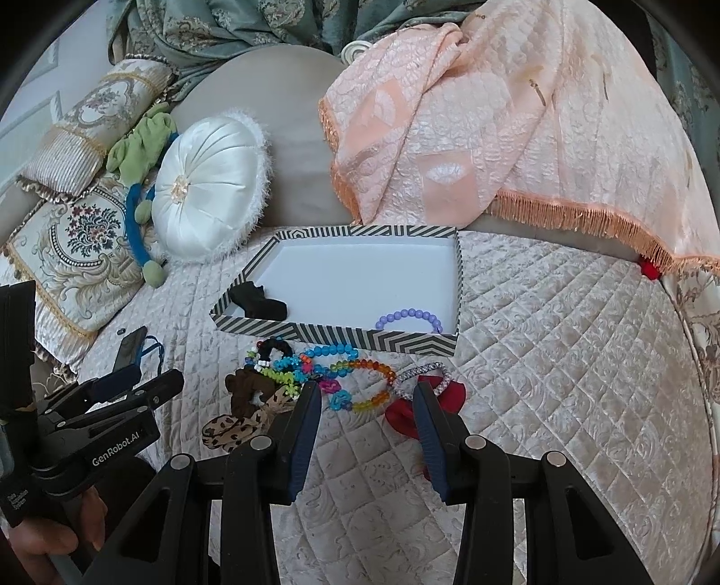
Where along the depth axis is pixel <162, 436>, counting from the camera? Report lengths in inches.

9.9 inches.

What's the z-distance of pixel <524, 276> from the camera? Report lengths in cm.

35.6 centimetres.

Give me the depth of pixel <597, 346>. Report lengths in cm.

24.8 centimetres.

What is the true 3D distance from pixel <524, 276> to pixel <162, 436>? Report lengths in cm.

53.6 centimetres.

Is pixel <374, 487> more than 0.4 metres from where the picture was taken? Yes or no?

No.

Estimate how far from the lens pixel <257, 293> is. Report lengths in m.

0.357 metres.

